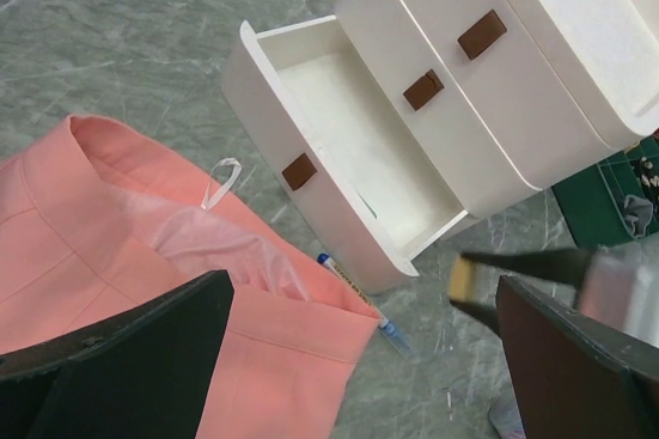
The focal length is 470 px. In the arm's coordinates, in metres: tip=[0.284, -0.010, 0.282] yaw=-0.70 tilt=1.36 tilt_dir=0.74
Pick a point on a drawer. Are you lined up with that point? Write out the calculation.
Drawer: pixel (445, 123)
Where the gripper would land if it went straight down: (194, 378)
Error right in the picture ≈ 0.161 m
Error up in the picture ≈ 0.227 m
Picture right, in the arm's axes = (cos(yaw), sin(yaw)) = (cos(-0.70), sin(-0.70)) = (0.765, -0.644)
Picture up, in the arm's axes = (-sin(yaw), cos(yaw)) = (0.644, 0.765)
Move = error right × picture right + error up × picture up = 0.161 × (0.765, -0.644) + 0.227 × (0.644, 0.765) = (0.269, 0.070) m
New position = tip + move = (0.284, -0.010) + (0.269, 0.070) = (0.553, 0.060) m
Distance to move = √(0.269² + 0.070²) = 0.278 m
Lined up (within 0.02 m)? 0.278 ≥ 0.02, so no
